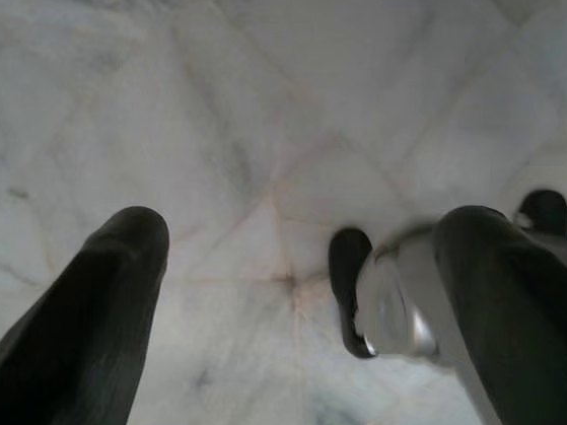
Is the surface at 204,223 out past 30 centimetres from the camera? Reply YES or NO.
YES
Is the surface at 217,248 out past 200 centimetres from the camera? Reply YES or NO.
NO
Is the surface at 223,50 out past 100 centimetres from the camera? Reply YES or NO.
NO
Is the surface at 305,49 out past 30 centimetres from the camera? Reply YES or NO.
YES
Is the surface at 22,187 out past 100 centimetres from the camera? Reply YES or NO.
NO
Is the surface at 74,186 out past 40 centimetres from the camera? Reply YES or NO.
YES
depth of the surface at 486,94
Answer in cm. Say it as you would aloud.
sixty centimetres
